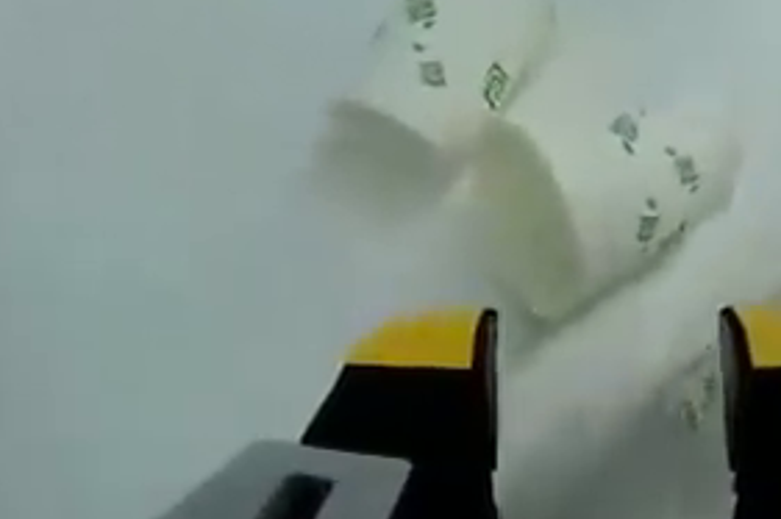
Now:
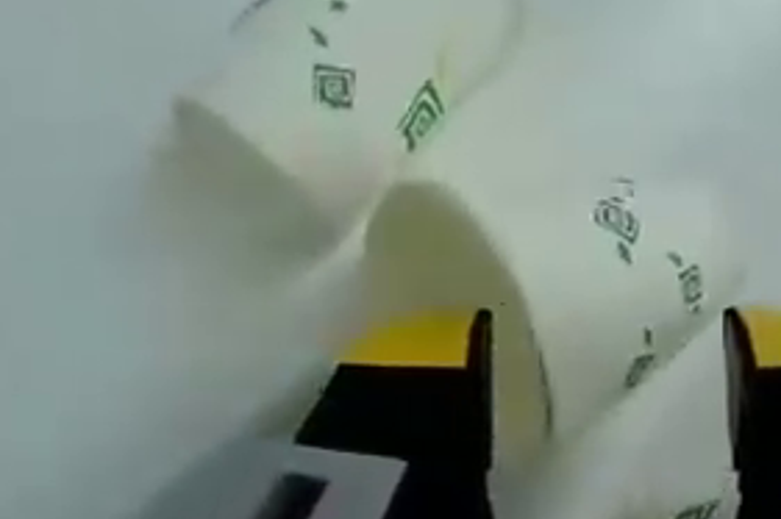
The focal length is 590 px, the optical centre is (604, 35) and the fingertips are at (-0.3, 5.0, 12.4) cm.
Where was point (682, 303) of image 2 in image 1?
[680, 185]
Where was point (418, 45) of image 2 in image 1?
[485, 40]
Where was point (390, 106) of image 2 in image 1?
[473, 81]
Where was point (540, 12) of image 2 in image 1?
[588, 0]
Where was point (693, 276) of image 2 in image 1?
[687, 161]
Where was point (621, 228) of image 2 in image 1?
[626, 132]
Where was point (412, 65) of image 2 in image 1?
[483, 53]
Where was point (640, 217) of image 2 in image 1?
[640, 124]
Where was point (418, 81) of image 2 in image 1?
[487, 64]
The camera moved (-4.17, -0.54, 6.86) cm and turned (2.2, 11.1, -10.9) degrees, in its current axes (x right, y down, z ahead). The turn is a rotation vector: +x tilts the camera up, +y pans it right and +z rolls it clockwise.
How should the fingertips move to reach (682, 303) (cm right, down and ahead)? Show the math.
Match in image 1: (680, 185)
Lens distortion: large, but it mostly cancels out here
With the camera's turn undone = (680, 185) rotated by (-2.2, -11.1, 10.9) degrees = (534, 210)
Parallax in x = 534 - 682 = -148 px
Pixels from centre = 534 - 604 = -70 px
Depth = (focal length * move right - pixels from centre * move ahead) / parallax = (590 * (-4.17) - (-70) * 6.86) / (-148) = (-2460.3 - (-480.2)) / (-148) = -1980.1 / (-148) = 13.4 cm
Right of the camera ≈ 1.9 cm
Down from the camera ≈ 6.6 cm
Offset = (right, down, depth) - fingertips = (1.9, 6.6, 13.4) - (-0.3, 5.0, 12.4) = (2.2, 1.6, 1.0) cm
Between the fingers? maybe
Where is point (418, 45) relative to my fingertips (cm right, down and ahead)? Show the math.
Match in image 1: (485, 40)
Lens distortion: small
With the camera's turn undone = (485, 40) rotated by (-2.2, -11.1, 10.9) degrees = (359, 28)
Parallax in x = 359 - 418 = -59 px
Pixels from centre = 359 - 604 = -245 px
Depth = (focal length * move right - pixels from centre * move ahead) / parallax = (590 * (-4.17) - (-245) * 6.86) / (-59) = (-2460.3 - (-1680.7)) / (-59) = -779.6 / (-59) = 13.2 cm
Right of the camera = (x - centre x) * depth / focal length = (418 - 604) * 13.2 / 590 = -4.2 cm
Down from the camera = (y - centre y) * depth / focal length = (45 - 35) * 13.2 / 590 = 0.2 cm
Offset = (right, down, depth) - fingertips = (-4.2, 0.2, 13.2) - (-0.3, 5.0, 12.4) = (-3.9, -4.8, 0.8) cm
Between the fingers? no
